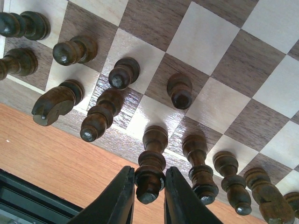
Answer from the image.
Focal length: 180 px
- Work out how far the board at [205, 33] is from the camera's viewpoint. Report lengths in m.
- ~0.101m
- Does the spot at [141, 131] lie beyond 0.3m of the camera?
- No
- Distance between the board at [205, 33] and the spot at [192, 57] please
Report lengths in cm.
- ~1.5cm
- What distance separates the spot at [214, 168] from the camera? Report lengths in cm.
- ~13.8cm
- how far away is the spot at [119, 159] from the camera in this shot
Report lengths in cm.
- ~17.3cm
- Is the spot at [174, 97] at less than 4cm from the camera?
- No
